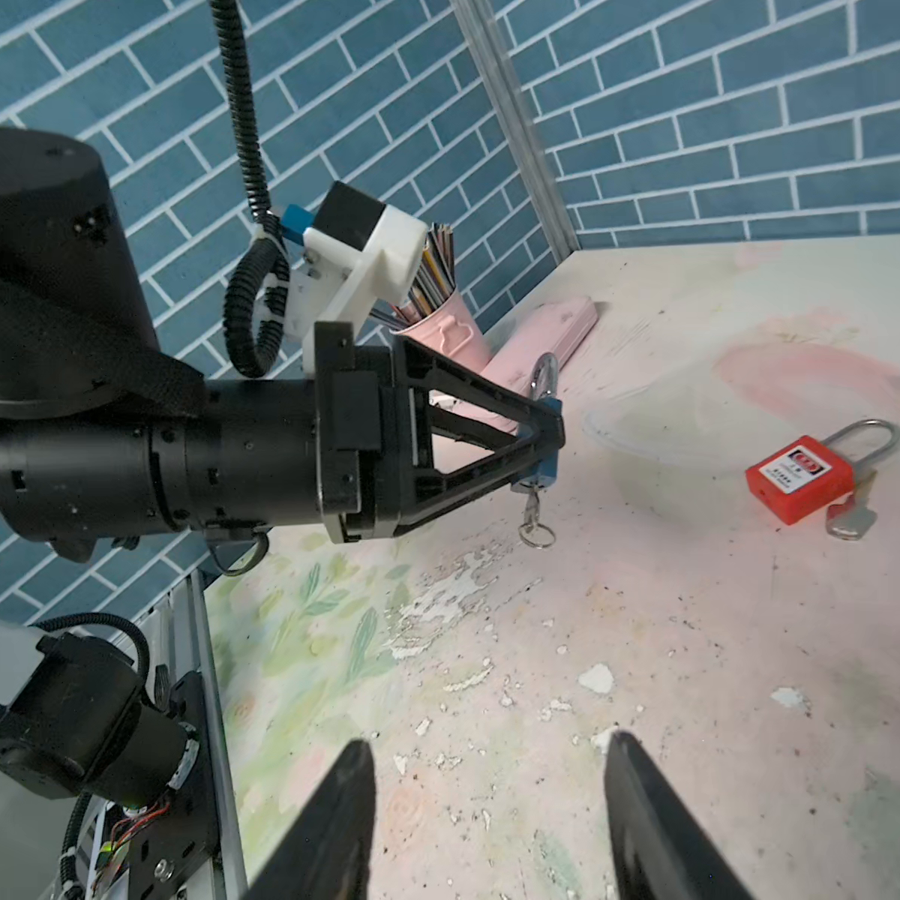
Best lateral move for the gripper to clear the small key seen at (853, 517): left.
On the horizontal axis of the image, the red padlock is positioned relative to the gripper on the right.
